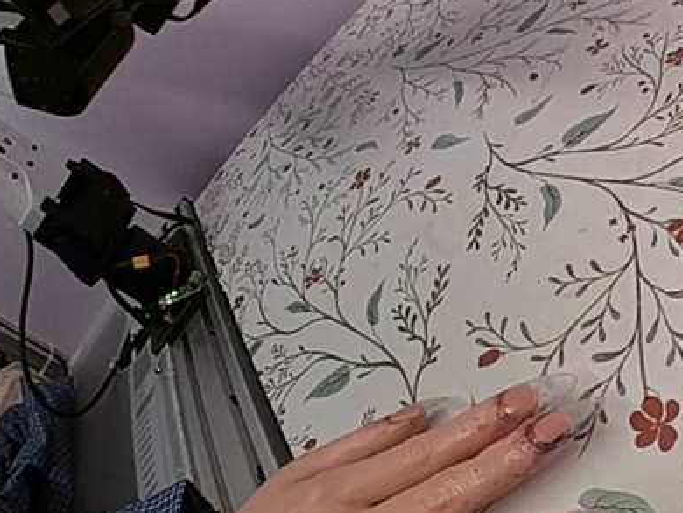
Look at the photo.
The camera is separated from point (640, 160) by nine inches.
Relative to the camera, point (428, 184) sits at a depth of thirteen inches.
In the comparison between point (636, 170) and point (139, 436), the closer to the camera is point (636, 170).
